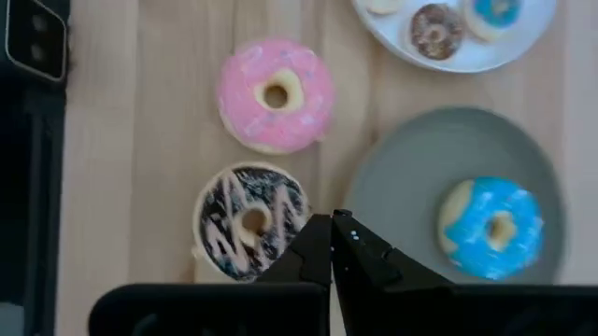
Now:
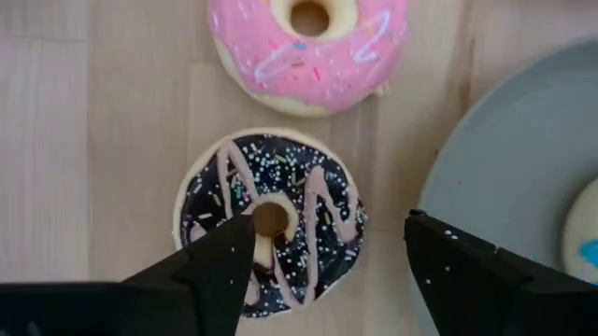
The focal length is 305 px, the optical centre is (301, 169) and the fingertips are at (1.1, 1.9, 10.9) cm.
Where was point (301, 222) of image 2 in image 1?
[273, 218]
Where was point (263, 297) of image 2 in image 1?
[250, 265]
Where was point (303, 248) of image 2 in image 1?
[274, 234]
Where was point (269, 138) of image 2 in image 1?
[254, 169]
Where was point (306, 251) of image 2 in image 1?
[277, 236]
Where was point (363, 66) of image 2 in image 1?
[308, 127]
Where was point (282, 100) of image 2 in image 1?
[261, 146]
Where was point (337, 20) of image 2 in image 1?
[292, 99]
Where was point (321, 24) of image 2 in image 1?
[283, 99]
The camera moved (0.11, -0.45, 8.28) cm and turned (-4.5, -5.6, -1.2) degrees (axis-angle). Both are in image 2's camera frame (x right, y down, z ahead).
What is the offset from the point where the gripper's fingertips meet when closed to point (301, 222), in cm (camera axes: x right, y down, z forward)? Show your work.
Match in image 1: (273, 218)
Lens distortion: small
Without the rotation = (273, 218) rotated by (4.5, 5.6, 1.2) degrees = (302, 193)
Disparity in y = 193 − 222 = -29 px
Pixels from centre = 193 − 169 = 24 px
Depth = (focal length × move down − pixels from centre × move ahead) ÷ disparity = (305 × (-0.45) − 24 × 8.28) ÷ (-29) = (-137.25 − 198.72) ÷ (-29) = -335.97 ÷ (-29) = 11.6 cm
Right of the camera = (x − centre x) × depth ÷ focal length = (301 − 301) × 11.6 ÷ 305 = 0.0 cm
Down from the camera = (y − centre y) × depth ÷ focal length = (222 − 169) × 11.6 ÷ 305 = 2.0 cm
From the fingertips = (right, down, depth) − fingertips = (0.0, 2.0, 11.6) − (1.1, 1.9, 10.9) = (-1.1, 0.1, 0.7) cm
If I closed now, would that point be between the fingertips? maybe
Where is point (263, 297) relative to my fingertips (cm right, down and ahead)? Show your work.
Match in image 1: (250, 265)
Lens distortion: small
Without the rotation = (250, 265) rotated by (4.5, 5.6, 1.2) degrees = (279, 238)
Disparity in y = 238 − 297 = -59 px
Pixels from centre = 238 − 169 = 69 px
Depth = (focal length × move down − pixels from centre × move ahead) ÷ disparity = (305 × (-0.45) − 69 × 8.28) ÷ (-59) = (-137.25 − 571.32) ÷ (-59) = -708.57 ÷ (-59) = 12.0 cm
Right of the camera = (x − centre x) × depth ÷ focal length = (263 − 301) × 12.0 ÷ 305 = -1.5 cm
Down from the camera = (y − centre y) × depth ÷ focal length = (297 − 169) × 12.0 ÷ 305 = 5.0 cm
From the fingertips = (right, down, depth) − fingertips = (-1.5, 5.0, 12.0) − (1.1, 1.9, 10.9) = (-2.6, 3.1, 1.1) cm
If I closed now, would that point be between the fingertips? no
